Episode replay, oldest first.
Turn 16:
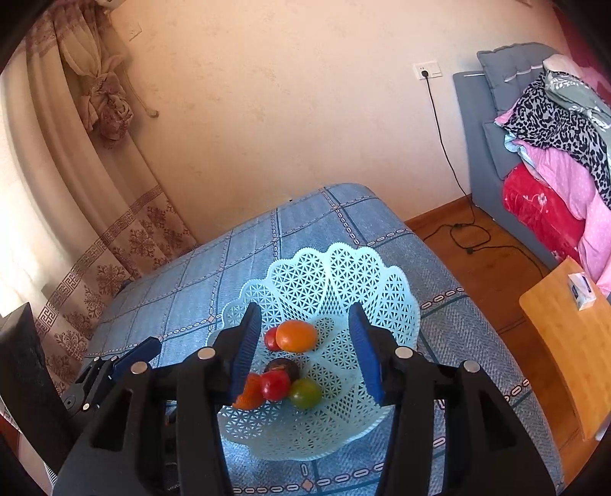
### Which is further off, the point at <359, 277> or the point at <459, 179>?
the point at <459, 179>

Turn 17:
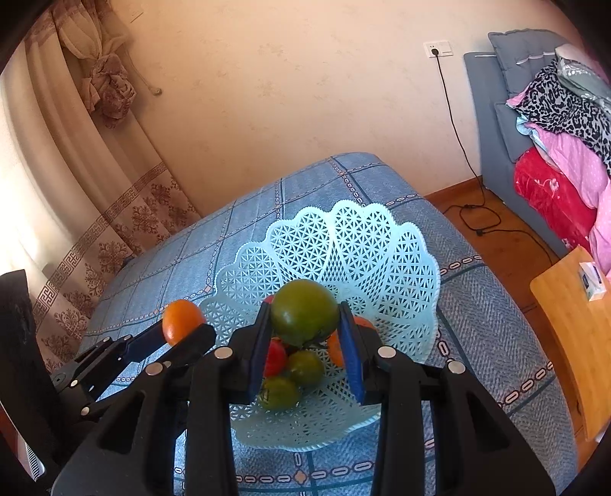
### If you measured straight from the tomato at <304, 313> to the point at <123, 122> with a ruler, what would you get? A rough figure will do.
129 centimeters

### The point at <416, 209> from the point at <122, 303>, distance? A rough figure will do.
61 centimeters

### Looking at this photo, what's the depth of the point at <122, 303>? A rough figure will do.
42 centimeters

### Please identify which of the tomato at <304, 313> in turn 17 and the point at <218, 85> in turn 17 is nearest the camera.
the tomato at <304, 313> in turn 17

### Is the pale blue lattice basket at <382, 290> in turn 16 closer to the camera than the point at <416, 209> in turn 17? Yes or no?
yes

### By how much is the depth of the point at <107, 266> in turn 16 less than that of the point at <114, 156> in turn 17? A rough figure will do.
12 centimeters

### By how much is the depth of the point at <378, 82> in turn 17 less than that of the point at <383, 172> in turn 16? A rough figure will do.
30 centimeters

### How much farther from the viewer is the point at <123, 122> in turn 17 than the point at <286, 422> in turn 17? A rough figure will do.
64 centimeters

